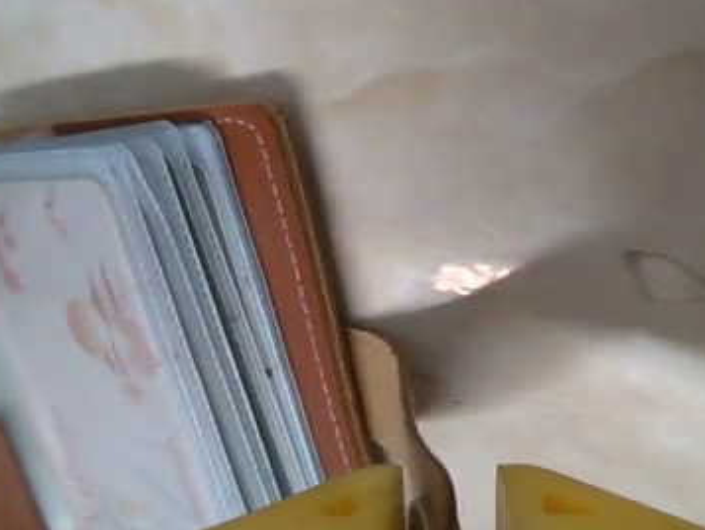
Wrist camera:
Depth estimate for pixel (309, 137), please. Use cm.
From the viewpoint of this photo, pixel (309, 137) is 12.5 centimeters away.
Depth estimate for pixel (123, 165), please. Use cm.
From the viewpoint of this photo, pixel (123, 165) is 12.4 centimeters away.
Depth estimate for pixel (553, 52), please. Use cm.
From the viewpoint of this photo, pixel (553, 52) is 9.6 centimeters away.
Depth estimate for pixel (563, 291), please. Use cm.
From the viewpoint of this photo, pixel (563, 291) is 11.0 centimeters away.
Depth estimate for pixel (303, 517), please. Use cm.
From the viewpoint of this photo, pixel (303, 517) is 7.9 centimeters away.
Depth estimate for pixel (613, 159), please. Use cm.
From the viewpoint of this photo, pixel (613, 159) is 9.7 centimeters away.
